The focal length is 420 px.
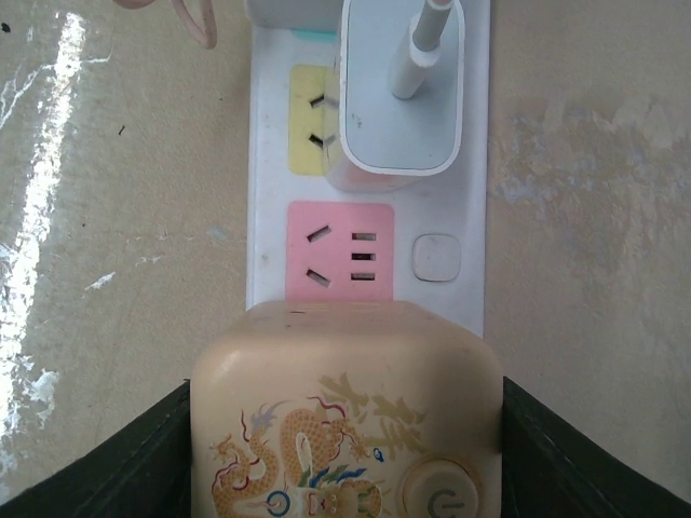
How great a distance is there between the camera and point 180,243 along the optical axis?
161 millimetres

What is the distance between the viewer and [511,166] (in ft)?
0.637

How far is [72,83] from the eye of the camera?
0.505 ft

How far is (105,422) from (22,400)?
2.8 cm

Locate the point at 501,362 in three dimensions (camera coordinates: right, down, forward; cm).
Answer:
(7.0, 4.7, 19.0)

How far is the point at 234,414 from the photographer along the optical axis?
0.071 metres

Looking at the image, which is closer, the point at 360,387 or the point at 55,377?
the point at 360,387

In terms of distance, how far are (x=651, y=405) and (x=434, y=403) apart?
0.196 m

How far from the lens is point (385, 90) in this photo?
11.1cm

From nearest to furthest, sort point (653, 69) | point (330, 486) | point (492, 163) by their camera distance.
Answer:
1. point (330, 486)
2. point (492, 163)
3. point (653, 69)

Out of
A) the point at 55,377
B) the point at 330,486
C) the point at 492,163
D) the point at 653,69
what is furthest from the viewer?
the point at 653,69

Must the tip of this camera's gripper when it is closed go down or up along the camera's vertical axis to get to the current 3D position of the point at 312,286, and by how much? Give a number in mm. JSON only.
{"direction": "up", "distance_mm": 22}

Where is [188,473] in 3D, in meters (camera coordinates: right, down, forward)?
(-0.029, 0.039, 0.076)

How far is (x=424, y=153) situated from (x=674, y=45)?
20.2 centimetres

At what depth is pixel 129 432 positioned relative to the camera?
6.7 centimetres

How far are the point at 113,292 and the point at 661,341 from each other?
25.2cm

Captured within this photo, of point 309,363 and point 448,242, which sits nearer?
point 309,363

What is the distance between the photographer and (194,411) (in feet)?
0.240

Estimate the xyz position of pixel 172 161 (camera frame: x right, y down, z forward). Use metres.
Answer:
(-0.066, -0.036, 0.161)

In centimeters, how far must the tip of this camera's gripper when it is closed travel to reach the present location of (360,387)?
2.5

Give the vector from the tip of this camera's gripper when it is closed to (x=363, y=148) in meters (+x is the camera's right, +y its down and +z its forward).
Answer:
(0.004, -0.062, 0.015)

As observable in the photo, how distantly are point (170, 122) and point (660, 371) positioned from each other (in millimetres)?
255

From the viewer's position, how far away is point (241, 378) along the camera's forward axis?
72mm

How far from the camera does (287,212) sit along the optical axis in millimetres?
161

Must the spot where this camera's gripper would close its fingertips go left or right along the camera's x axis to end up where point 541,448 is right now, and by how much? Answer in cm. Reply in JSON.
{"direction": "right", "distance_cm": 3.0}

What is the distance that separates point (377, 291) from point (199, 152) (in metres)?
0.088
